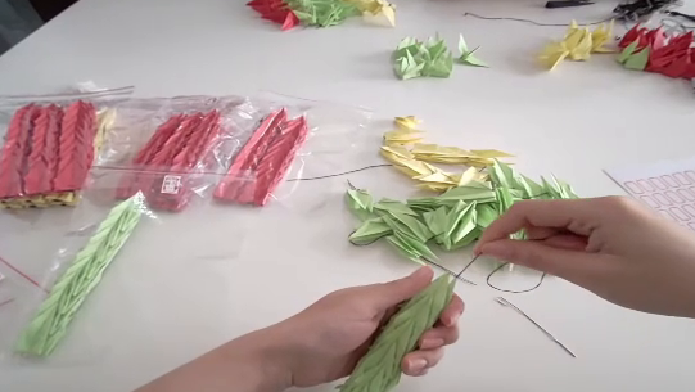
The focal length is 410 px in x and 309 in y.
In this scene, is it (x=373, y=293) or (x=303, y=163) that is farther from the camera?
(x=303, y=163)

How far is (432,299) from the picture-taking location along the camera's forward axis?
0.239 m

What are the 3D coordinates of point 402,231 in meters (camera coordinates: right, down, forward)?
(0.048, 0.042, 0.352)

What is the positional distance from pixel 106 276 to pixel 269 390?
0.208m

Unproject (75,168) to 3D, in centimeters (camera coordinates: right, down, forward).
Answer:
(-26.6, -3.4, 40.3)

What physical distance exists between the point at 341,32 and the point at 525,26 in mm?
308

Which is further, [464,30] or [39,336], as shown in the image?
[464,30]

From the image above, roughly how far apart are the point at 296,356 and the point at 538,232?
16.6 centimetres

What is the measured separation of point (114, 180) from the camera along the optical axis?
1.336ft

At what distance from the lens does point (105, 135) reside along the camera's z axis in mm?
467

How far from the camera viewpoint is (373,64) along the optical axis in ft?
2.130

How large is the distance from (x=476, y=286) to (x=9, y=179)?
1.475 feet

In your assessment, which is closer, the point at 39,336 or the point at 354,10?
the point at 39,336

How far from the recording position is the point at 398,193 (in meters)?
0.405

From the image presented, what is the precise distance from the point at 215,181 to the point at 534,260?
31.4 centimetres

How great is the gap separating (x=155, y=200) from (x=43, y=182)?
106 millimetres

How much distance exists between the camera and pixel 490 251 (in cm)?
23.2

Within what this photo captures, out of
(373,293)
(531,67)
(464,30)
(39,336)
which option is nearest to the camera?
(373,293)

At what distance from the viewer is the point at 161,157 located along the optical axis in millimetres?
431

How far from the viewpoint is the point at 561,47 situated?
64.3 centimetres

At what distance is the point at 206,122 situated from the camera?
1.576 feet

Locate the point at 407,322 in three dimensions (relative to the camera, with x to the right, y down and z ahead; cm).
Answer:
(3.7, 10.3, 23.7)

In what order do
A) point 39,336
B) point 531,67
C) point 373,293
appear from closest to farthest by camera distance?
point 373,293
point 39,336
point 531,67
